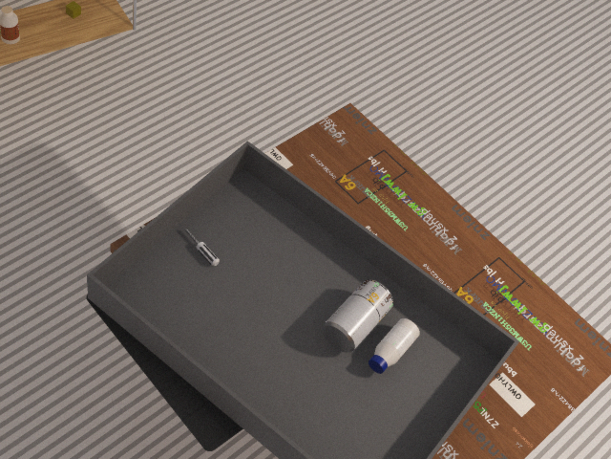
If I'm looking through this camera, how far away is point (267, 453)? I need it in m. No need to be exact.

2.1

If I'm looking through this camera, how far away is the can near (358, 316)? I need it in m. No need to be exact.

1.5

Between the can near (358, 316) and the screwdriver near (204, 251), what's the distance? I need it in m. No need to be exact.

0.3

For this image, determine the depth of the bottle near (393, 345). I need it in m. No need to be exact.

1.5

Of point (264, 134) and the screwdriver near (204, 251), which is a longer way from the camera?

point (264, 134)

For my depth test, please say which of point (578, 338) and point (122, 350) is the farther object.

point (122, 350)

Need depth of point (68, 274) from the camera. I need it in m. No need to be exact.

2.3

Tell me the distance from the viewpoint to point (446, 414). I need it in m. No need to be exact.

1.5

